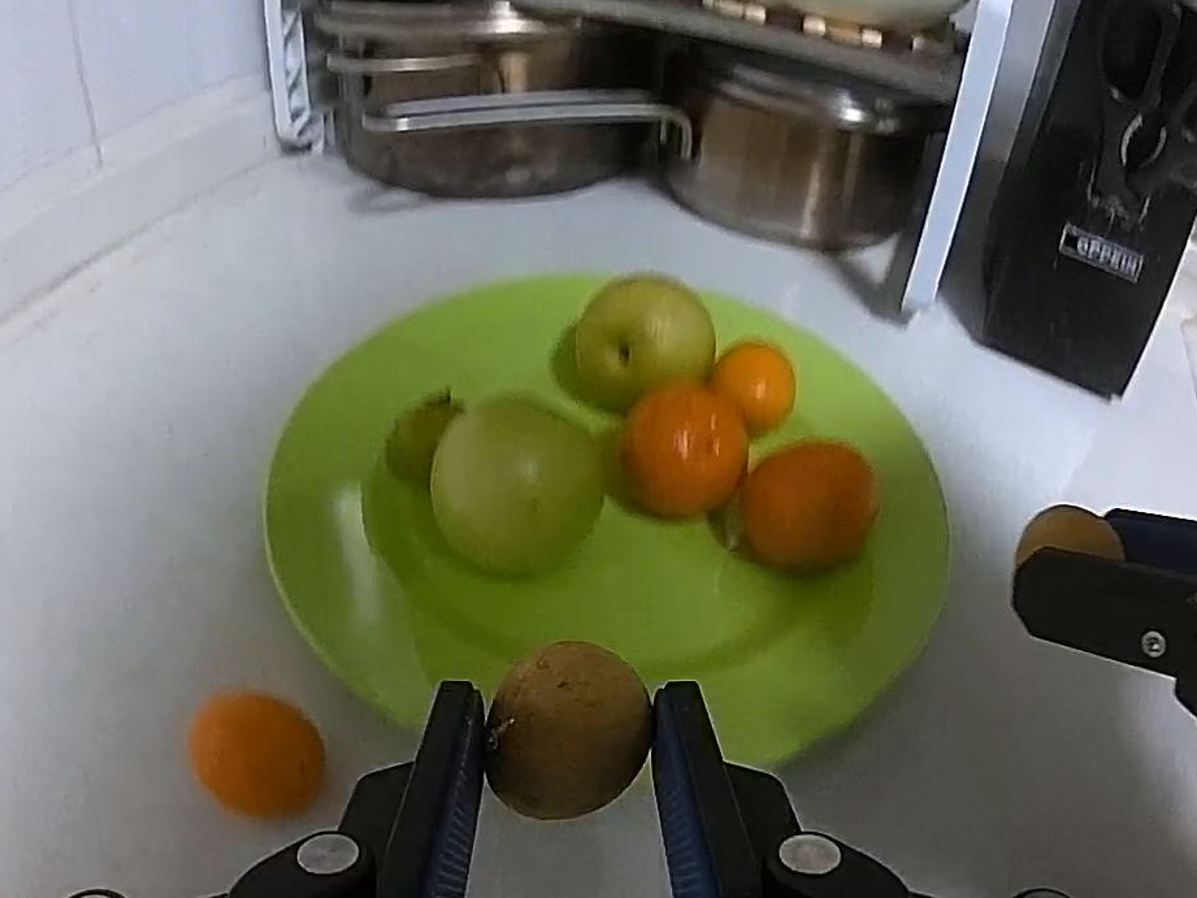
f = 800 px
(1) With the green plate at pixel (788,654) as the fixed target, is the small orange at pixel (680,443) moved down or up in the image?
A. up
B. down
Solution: B
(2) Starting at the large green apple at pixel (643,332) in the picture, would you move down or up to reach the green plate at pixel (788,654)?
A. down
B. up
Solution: A
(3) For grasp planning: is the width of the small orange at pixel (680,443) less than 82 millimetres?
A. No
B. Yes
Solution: B
